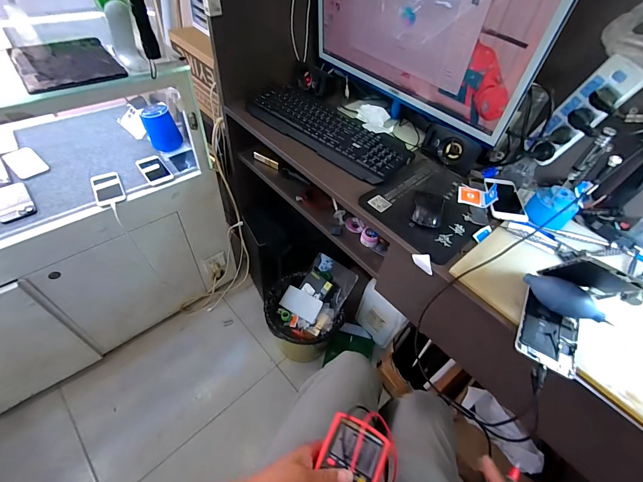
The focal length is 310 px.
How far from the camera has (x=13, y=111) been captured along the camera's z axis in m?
0.589

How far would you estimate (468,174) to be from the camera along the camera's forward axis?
2.262 ft

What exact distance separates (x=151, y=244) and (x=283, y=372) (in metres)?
0.617

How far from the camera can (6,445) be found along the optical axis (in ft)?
2.993

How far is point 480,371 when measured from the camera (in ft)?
1.872

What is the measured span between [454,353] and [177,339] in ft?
3.210

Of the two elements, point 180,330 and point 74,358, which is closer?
point 74,358

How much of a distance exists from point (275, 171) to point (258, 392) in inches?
28.76

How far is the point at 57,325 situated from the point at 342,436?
890 millimetres

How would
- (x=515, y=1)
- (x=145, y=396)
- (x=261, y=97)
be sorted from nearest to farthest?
(x=515, y=1) < (x=261, y=97) < (x=145, y=396)

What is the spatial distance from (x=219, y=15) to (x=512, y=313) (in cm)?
81.2

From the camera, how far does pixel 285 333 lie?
0.972 m

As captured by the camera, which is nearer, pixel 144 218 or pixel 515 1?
pixel 515 1

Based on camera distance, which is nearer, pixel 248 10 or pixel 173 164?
pixel 248 10

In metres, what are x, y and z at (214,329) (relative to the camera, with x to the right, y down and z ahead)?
(-0.417, 0.344, 1.201)

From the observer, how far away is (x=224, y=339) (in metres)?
1.188

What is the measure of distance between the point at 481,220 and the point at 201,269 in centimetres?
94.5

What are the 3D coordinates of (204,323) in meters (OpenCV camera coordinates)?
(-0.458, 0.324, 1.211)

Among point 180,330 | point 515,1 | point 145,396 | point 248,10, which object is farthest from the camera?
point 180,330

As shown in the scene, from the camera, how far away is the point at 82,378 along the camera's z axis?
3.343 ft

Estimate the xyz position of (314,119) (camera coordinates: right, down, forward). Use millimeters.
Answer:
(-17, -303, 770)

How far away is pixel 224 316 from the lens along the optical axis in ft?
4.086

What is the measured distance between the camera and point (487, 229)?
592 mm
